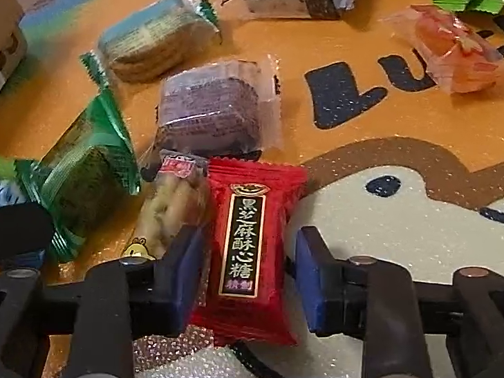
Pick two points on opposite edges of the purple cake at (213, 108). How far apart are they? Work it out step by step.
Physical size ≈ 5.2 cm
Edges: (157, 108), (279, 108)
Apparent size = 279 - 157 = 122 px
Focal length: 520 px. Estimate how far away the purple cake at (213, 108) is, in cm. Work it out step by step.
Distance from the camera = focal length × physical size / apparent size = 520 × 5.2 / 122 = 22.2 cm
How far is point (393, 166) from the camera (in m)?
0.192
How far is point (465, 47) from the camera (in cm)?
19.2
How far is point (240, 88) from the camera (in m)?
0.214
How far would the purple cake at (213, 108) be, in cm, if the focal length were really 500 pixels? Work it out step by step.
Distance from the camera = focal length × physical size / apparent size = 500 × 5.2 / 122 = 21.3 cm
